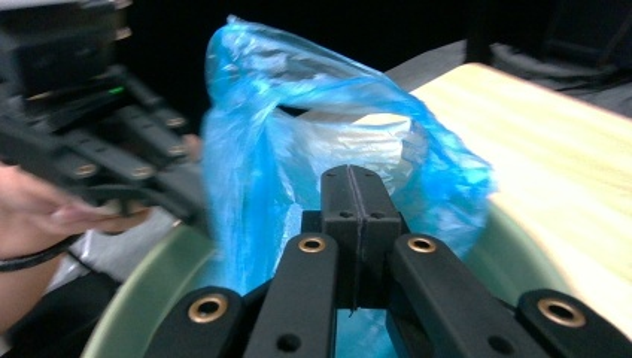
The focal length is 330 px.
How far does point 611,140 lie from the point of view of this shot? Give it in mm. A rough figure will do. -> 401 mm
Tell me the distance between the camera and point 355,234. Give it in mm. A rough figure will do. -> 80 mm
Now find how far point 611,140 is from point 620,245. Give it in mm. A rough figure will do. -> 159 mm
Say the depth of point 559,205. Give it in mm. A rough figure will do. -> 360 mm
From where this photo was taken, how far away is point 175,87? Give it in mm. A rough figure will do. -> 1064 mm
